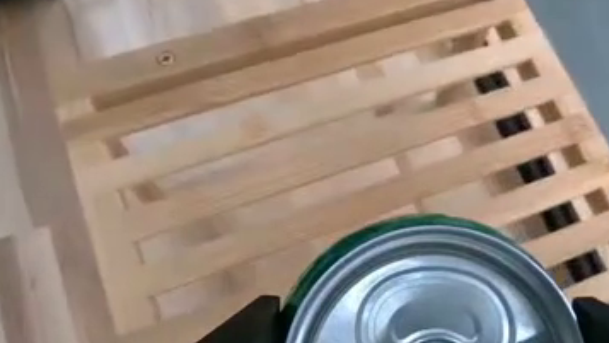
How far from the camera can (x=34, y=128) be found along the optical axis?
18.79 inches

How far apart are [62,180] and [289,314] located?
1.330 ft

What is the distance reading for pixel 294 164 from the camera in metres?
0.274

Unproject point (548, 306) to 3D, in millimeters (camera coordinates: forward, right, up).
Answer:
(91, 43, -24)

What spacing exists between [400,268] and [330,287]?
13 millimetres

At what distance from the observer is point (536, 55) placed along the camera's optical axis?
0.295m

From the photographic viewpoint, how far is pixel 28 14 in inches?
20.54

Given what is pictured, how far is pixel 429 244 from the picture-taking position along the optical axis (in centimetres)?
9.7

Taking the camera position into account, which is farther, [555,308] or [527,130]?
[527,130]

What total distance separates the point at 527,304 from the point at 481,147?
7.55 inches

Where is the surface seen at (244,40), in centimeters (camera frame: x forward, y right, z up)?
(30.3, -2.9, 6.8)

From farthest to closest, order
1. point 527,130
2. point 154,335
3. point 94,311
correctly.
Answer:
point 94,311, point 527,130, point 154,335

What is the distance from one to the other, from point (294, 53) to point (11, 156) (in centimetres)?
27.9

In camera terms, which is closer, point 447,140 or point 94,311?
point 447,140

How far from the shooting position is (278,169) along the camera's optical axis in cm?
27.3

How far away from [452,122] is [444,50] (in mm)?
45

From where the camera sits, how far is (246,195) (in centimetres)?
26.7

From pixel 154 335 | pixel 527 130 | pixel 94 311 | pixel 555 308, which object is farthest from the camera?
pixel 94 311

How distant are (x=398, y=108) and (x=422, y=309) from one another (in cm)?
20.2

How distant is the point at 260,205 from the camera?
0.877ft

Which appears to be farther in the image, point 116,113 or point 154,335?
point 116,113

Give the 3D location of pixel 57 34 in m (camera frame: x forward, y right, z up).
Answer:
(0.513, -0.205, 0.113)

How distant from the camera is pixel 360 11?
0.309m
